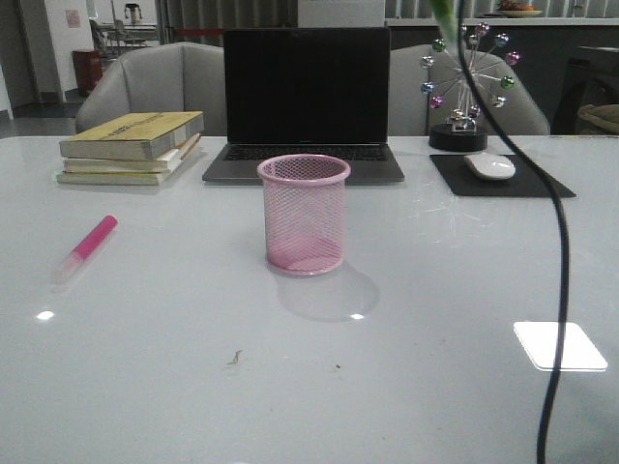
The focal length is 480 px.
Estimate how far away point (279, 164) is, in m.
0.493
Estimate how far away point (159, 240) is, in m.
0.546
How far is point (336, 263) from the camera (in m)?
0.474
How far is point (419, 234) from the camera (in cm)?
55.3
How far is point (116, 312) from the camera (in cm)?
41.3
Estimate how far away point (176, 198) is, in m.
0.672
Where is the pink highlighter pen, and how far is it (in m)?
(105, 226), 0.542 m
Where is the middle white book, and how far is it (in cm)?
(166, 161), 71.3 cm
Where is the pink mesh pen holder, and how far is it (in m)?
(304, 193), 0.428 m
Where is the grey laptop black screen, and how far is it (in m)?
(314, 90), 0.874 m
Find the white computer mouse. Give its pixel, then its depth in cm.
(488, 166), 70.5 cm
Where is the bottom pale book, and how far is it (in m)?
(155, 179), 0.705 m
